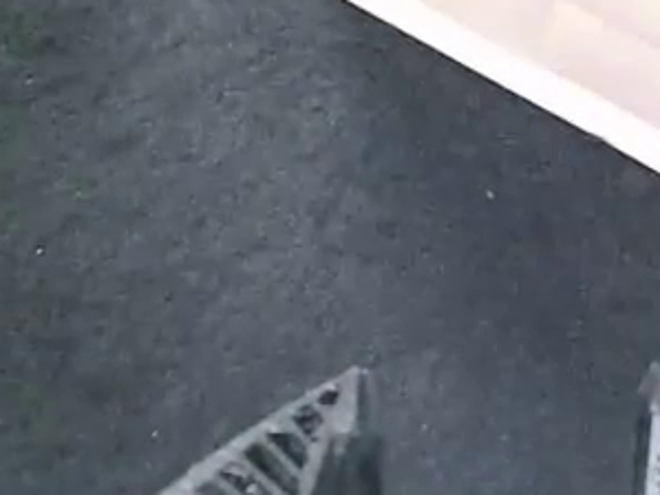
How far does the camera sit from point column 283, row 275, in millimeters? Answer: ~210 millimeters
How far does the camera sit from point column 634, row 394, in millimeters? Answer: ~195 millimeters
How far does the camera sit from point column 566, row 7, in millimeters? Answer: ~205 millimeters
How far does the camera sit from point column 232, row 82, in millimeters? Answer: ~230 millimeters
